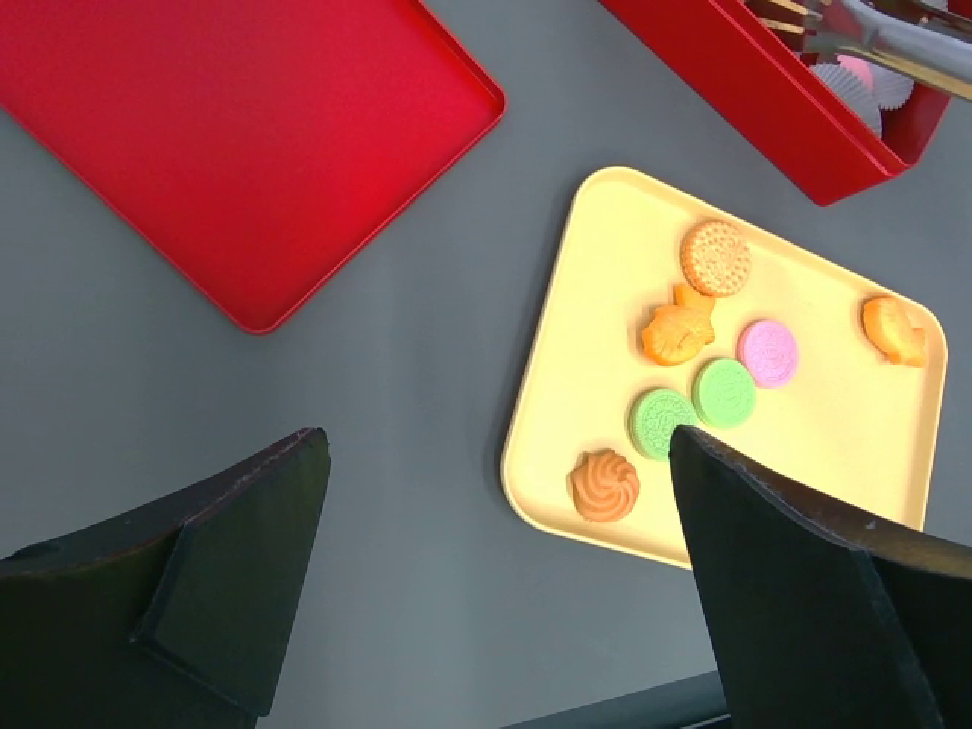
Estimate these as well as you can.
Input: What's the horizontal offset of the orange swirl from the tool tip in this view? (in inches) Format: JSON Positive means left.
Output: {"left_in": -2.4}
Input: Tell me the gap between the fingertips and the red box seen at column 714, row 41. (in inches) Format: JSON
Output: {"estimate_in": 12.7}
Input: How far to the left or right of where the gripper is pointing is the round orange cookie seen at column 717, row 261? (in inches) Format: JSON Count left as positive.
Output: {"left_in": -5.4}
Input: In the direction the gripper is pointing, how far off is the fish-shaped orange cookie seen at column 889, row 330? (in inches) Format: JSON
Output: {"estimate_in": 7.8}
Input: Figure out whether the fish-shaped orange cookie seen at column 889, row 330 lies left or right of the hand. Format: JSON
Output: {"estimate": "right"}
